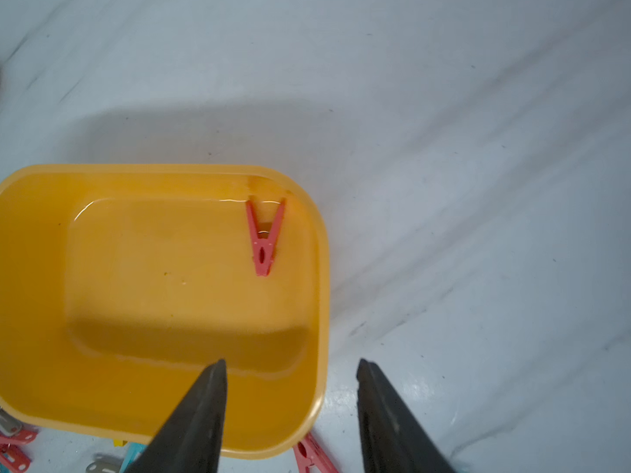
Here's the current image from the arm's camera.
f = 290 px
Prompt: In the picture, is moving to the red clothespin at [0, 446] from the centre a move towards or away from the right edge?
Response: away from

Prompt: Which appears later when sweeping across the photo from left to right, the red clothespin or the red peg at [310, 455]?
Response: the red peg

